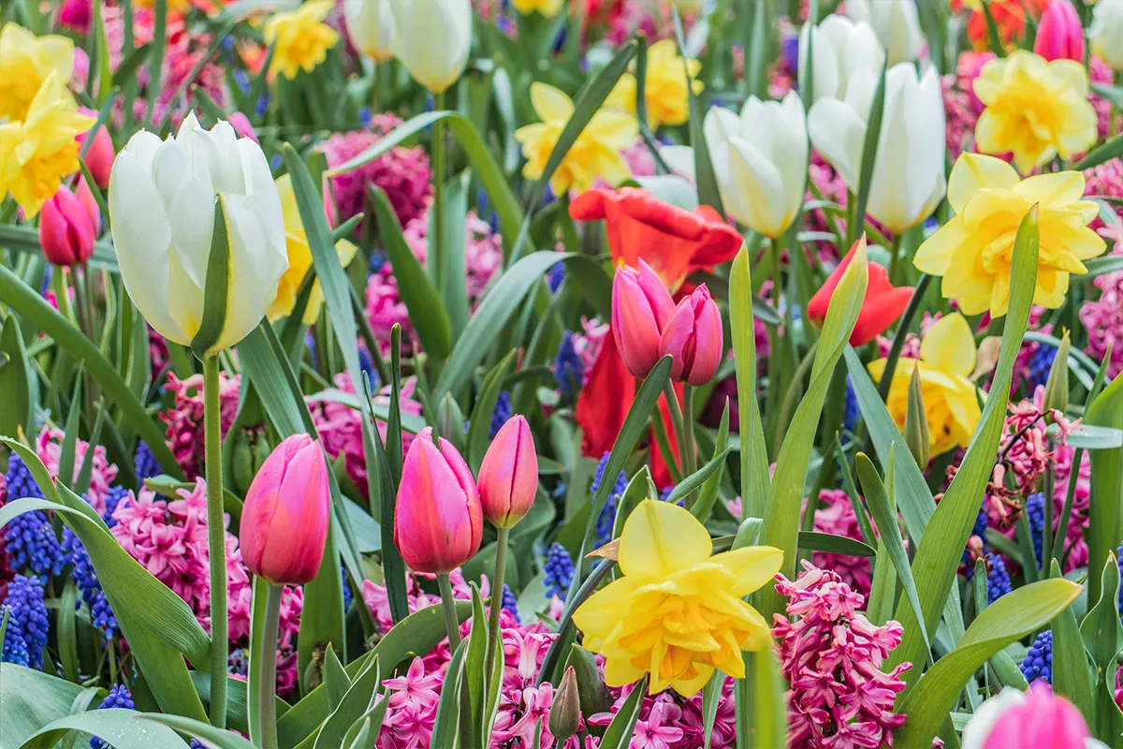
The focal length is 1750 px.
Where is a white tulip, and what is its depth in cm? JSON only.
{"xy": [187, 226], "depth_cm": 62.0}
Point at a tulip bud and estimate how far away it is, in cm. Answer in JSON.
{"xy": [287, 513], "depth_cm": 60.9}
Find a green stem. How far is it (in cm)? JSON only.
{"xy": [213, 535], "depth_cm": 65.2}
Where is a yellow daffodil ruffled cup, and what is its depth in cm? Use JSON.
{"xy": [676, 603], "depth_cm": 60.3}
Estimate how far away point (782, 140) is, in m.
0.978
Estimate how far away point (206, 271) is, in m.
0.625
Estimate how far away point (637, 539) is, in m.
0.605
